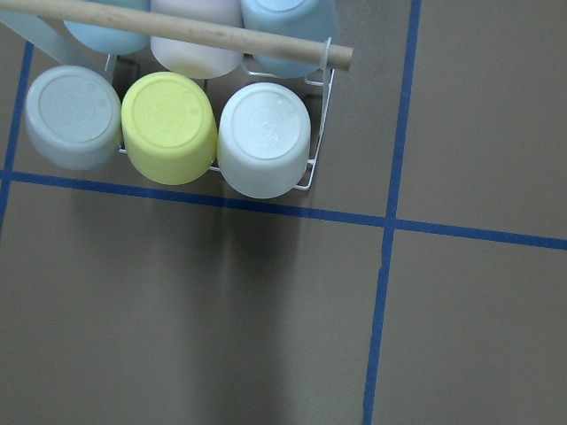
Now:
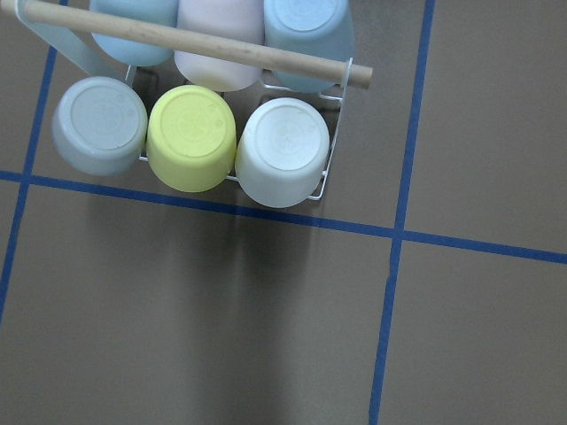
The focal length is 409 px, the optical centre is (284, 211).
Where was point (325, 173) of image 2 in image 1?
[313, 162]
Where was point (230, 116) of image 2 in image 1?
[206, 103]
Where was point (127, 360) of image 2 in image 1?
[115, 358]
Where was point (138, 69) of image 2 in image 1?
[118, 59]
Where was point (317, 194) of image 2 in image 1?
[305, 183]
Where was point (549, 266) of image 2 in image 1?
[546, 252]
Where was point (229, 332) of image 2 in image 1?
[219, 327]
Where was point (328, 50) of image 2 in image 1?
[307, 32]
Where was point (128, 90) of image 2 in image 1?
[99, 79]
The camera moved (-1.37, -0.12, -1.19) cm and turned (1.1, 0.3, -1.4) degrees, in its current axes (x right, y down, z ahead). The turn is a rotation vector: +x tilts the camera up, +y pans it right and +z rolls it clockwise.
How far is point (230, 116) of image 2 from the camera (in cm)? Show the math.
Match in image 1: (206, 103)
Lens distortion: small
Corrected for the turn = (206, 103) rotated by (-1.1, -0.3, 1.4) degrees = (207, 109)
Shift in x = 207 − 230 = -23 px
Pixels from centre = 207 − 284 = -77 px
Depth = (focal length × move right − pixels from centre × move ahead) / shift = (409 × (-1.37) − (-77) × (-1.19)) / (-23) = (-560.33 − 91.63) / (-23) = -651.96 / (-23) = 28.3 cm
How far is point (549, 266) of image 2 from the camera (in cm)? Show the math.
Match in image 1: (546, 252)
Lens distortion: small
Corrected for the turn = (546, 252) rotated by (-1.1, -0.3, 1.4) degrees = (542, 266)
Shift in x = 542 − 549 = -7 px, too small to triangulate
Estimated depth ≈ 40.7 cm
